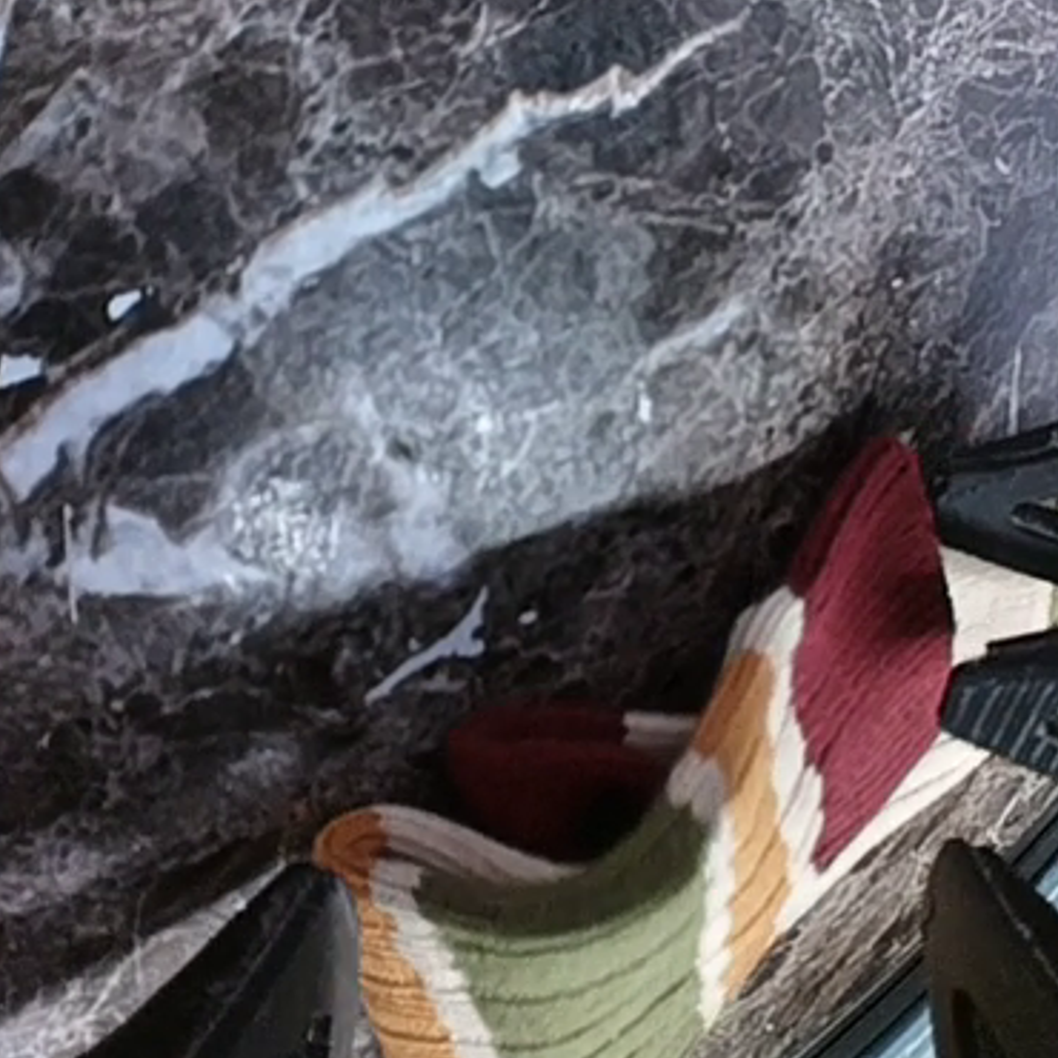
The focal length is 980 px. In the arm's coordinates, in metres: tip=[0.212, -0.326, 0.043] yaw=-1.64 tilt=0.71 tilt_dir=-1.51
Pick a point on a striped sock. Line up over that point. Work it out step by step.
Striped sock: at (513, 959)
Spot straight below the gripper: (502, 784)
Error right in the image ≈ -0.010 m
Error up in the image ≈ -0.012 m
Image right, in the arm's axes = (cos(yaw), sin(yaw)) = (cos(-1.64), sin(-1.64)) = (-0.069, -0.998)
Image up, in the arm's axes = (-sin(yaw), cos(yaw)) = (0.998, -0.069)
Move = error right * image right + error up * image up = -0.010 * (-0.069, -0.998) + (-0.012) * (0.998, -0.069) = (-0.011, 0.011) m
New position = tip + move = (0.212, -0.326) + (-0.011, 0.011) = (0.201, -0.315) m
Distance to move = sqrt((-0.011)^2 + 0.011^2) = 0.016 m
Lined up to begin with (within 0.02 m)? 0.016 < 0.02, so yes
